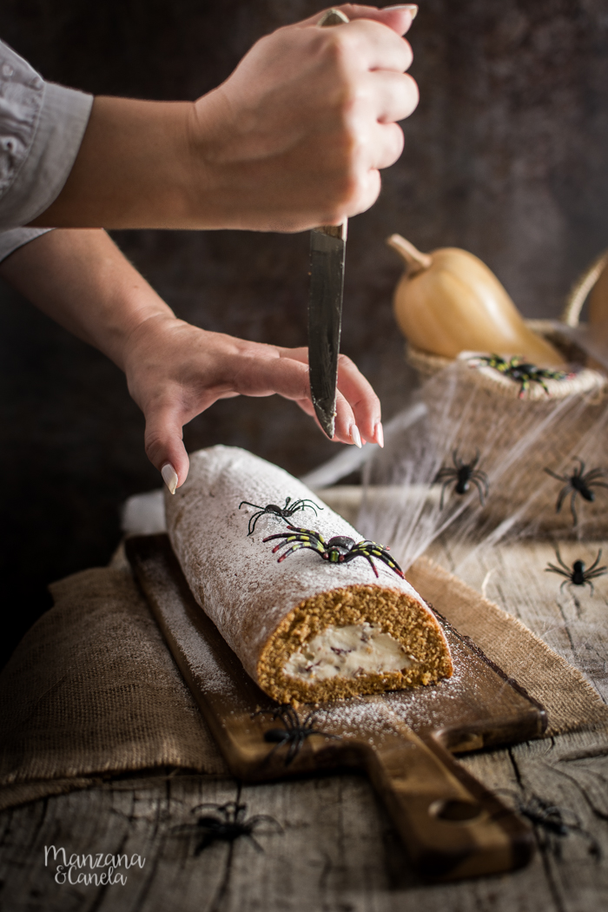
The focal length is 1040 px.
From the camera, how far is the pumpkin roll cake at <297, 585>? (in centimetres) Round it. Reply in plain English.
Seen from the camera, the pumpkin roll cake at <297, 585> lies at a depth of 50 centimetres.
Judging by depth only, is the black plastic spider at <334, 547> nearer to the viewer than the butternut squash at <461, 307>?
yes
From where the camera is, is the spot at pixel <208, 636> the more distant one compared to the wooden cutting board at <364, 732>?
yes
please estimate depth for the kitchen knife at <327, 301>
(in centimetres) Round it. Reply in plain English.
Relative to the camera, the kitchen knife at <327, 301> sits at a depth of 48 centimetres.
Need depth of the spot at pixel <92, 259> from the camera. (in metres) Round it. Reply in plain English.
In this image, the depth of the spot at pixel <92, 259> is roughly 0.61 metres.
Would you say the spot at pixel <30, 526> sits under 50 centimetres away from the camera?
no
